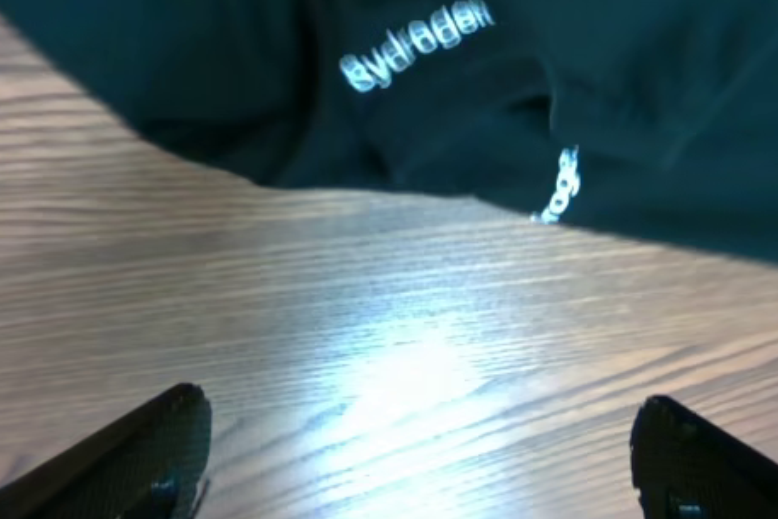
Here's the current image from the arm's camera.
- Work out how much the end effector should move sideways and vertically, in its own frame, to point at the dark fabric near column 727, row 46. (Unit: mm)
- The gripper should go 129 millimetres right and 35 millimetres up.
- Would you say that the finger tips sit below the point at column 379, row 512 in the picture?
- No.
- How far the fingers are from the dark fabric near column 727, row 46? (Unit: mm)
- About 217 millimetres from the dark fabric near column 727, row 46.
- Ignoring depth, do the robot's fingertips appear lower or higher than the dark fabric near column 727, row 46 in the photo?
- In the photo, the robot's fingertips appear lower than the dark fabric near column 727, row 46.
